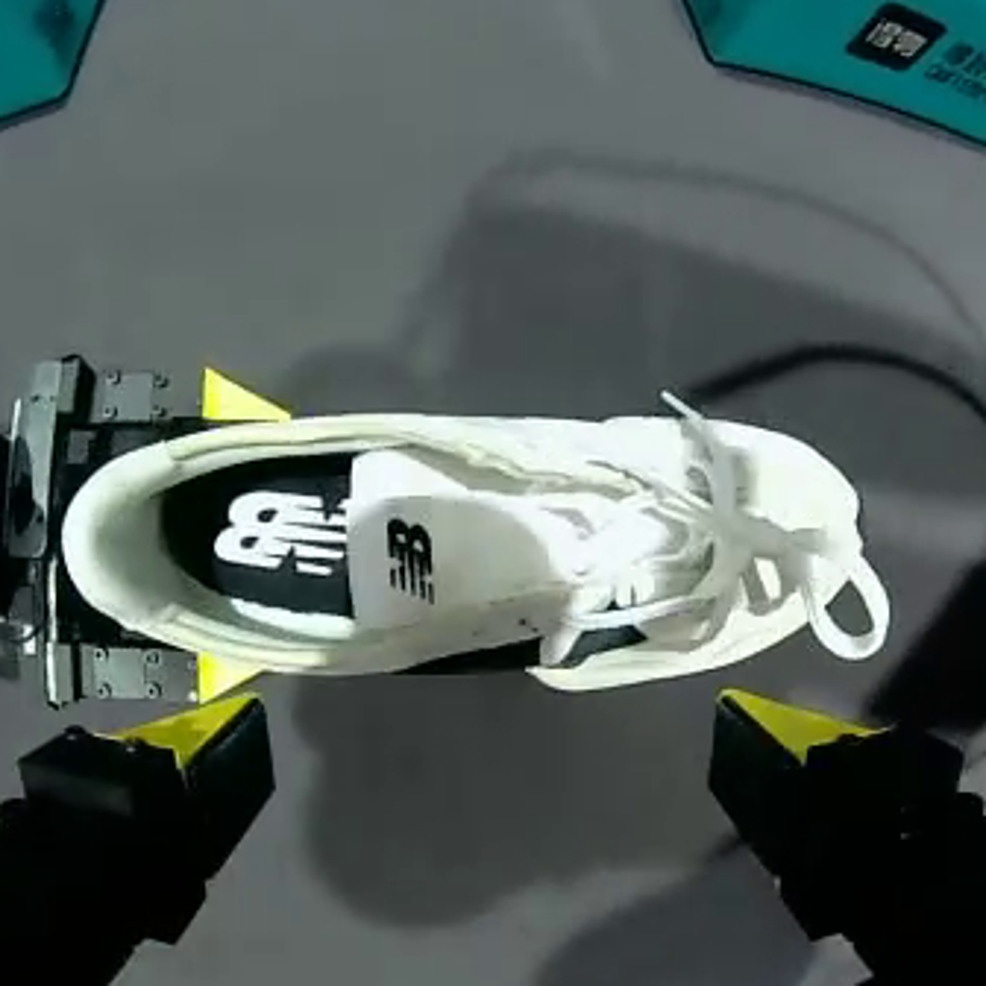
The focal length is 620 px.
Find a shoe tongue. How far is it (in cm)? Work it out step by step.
Pixel: (441, 541)
Edges: (350, 538), (579, 538)
Apparent size = 579 - 350 = 229 px
True size: about 6.7 cm
Distance = focal length * true size / apparent size = 620 * 6.7 / 229 = 18.1 cm
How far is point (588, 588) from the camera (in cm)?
18.4
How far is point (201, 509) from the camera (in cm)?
21.0
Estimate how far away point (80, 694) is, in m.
0.185
